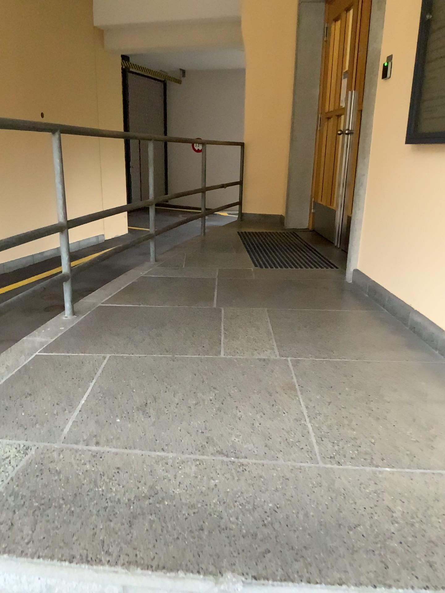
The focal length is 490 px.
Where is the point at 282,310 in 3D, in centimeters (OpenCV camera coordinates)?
(33, 11, 269)

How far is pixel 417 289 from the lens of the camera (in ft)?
8.03

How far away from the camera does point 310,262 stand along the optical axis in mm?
3879

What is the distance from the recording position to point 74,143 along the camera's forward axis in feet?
8.22

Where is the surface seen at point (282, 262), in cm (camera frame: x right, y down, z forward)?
(48, -22, 385)

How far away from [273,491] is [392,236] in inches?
74.5

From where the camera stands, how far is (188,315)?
8.46 ft

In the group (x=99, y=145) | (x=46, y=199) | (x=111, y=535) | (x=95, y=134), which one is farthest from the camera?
(x=99, y=145)

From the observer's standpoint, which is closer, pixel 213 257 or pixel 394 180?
pixel 394 180

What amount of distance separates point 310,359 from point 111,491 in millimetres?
1068

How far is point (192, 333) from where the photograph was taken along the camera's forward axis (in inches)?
91.3

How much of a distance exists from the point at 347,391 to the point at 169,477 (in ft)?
2.54

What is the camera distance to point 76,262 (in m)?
2.53

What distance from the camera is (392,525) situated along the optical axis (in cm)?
115

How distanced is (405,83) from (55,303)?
82.1 inches

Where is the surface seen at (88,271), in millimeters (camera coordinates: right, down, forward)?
(-717, -102, 2645)

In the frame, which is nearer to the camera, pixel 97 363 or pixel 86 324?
pixel 97 363

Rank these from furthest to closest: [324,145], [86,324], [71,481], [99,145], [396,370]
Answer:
1. [324,145]
2. [99,145]
3. [86,324]
4. [396,370]
5. [71,481]

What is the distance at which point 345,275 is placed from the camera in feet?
11.1

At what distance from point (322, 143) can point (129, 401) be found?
381 cm

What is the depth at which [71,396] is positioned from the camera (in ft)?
5.64

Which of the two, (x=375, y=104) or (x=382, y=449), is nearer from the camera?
(x=382, y=449)

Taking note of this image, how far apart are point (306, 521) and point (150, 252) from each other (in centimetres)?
268
